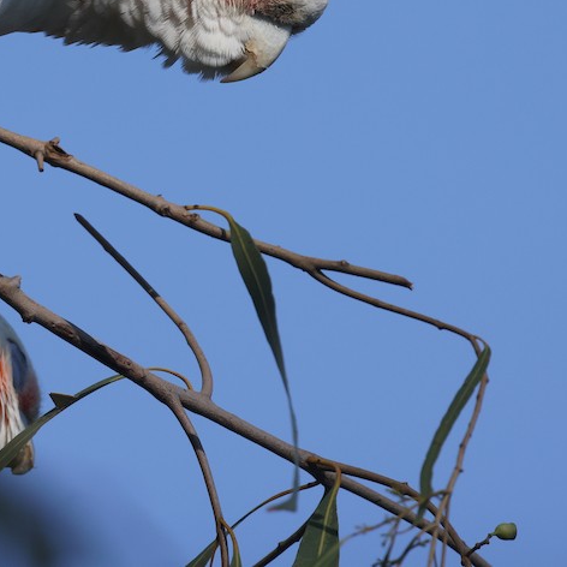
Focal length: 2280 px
The longest side of the thin twig at (x=156, y=300) is approximately 3.3 inches.
Looking through the camera, the thin twig at (x=156, y=300) is about 32.8 inches away.
